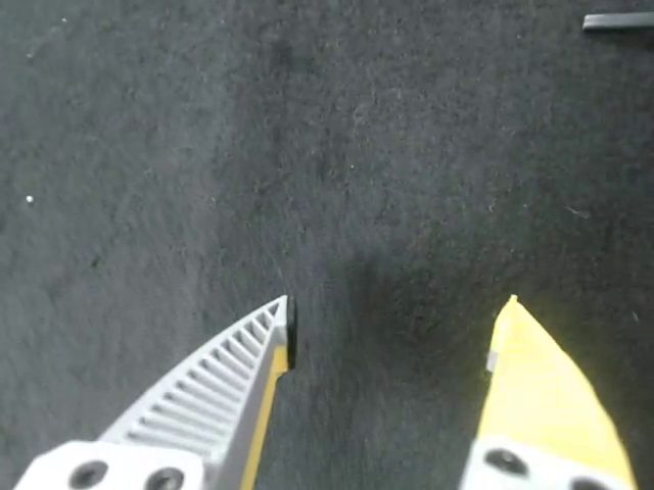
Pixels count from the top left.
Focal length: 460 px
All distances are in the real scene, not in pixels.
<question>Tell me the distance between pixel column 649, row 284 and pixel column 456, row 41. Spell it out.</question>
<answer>Ninety-seven millimetres.</answer>
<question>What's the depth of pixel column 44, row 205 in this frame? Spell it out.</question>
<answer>One hundred sixty-four millimetres.</answer>
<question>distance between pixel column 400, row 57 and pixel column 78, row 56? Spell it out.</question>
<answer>One hundred twelve millimetres.</answer>
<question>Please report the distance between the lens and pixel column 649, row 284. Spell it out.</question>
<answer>One hundred forty-three millimetres.</answer>
